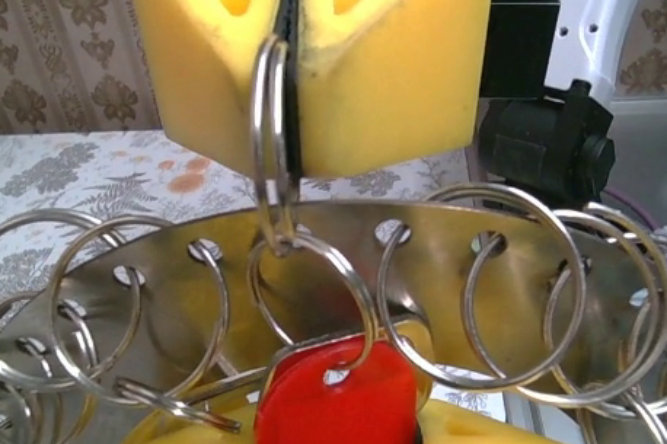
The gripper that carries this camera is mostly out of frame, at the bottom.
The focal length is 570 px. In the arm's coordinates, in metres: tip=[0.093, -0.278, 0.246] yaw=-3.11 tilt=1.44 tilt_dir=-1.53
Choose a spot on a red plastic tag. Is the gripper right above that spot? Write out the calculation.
Red plastic tag: at (335, 443)
Spot straight below the gripper: (343, 426)
Offset right in the picture ≈ 0.001 m
Offset up in the picture ≈ -0.014 m
Picture right, in the arm's axes = (cos(yaw), sin(yaw)) = (cos(-3.11), sin(-3.11)) = (-1.000, -0.032)
Picture up, in the arm's axes = (-sin(yaw), cos(yaw)) = (0.032, -1.000)
Move = offset right · picture right + offset up · picture up = 0.001 · (-1.000, -0.032) + (-0.014) · (0.032, -1.000) = (-0.001, 0.014) m
Target = tip + move = (0.093, -0.278) + (-0.001, 0.014) = (0.092, -0.264) m
Distance to move = √((-0.001)² + 0.014²) = 0.014 m
Lined up (within 0.02 m)? 0.014 < 0.02, so yes
